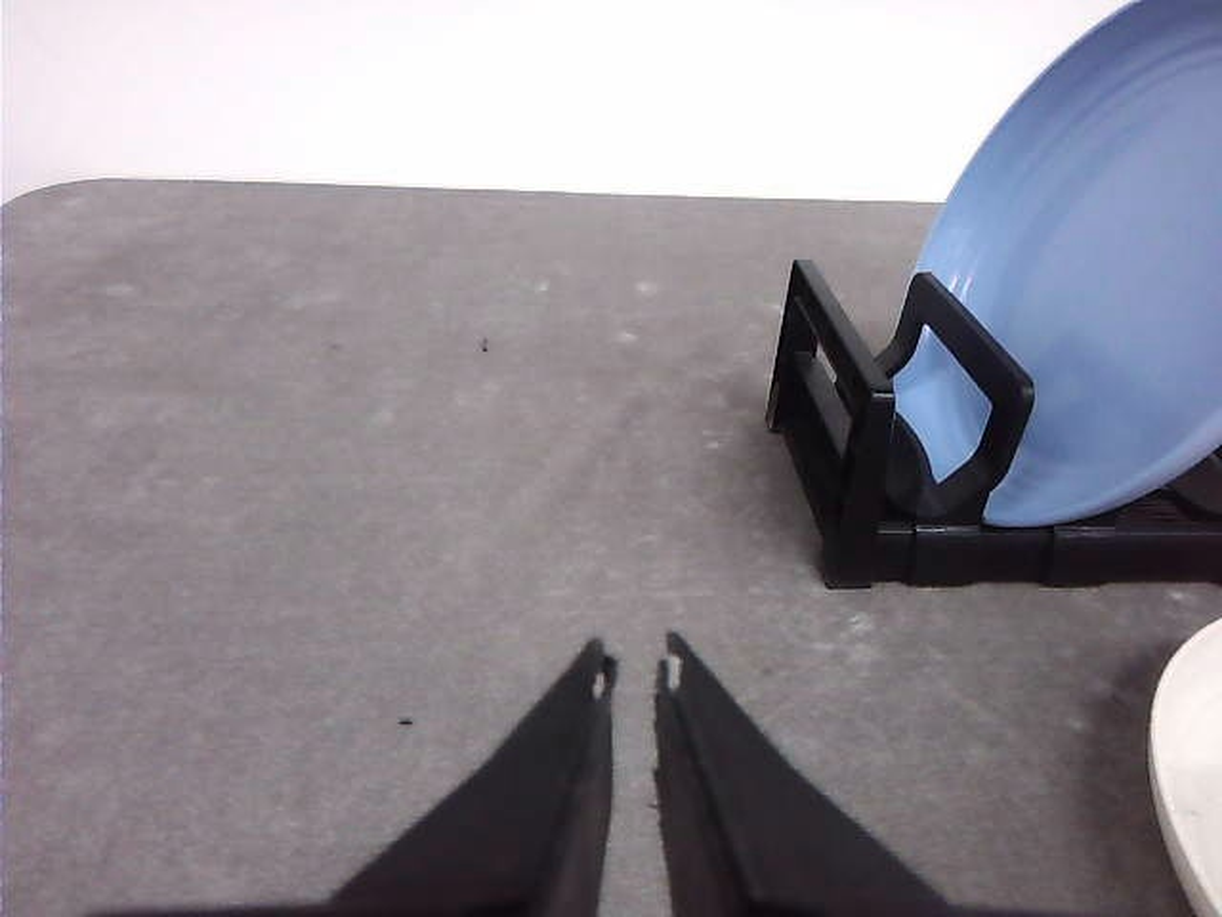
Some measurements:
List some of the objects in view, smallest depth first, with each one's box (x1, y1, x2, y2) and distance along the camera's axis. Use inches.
1. black dish rack: [768, 260, 1222, 586]; 11.7 in
2. white plate: [895, 0, 1222, 525]; 13.6 in

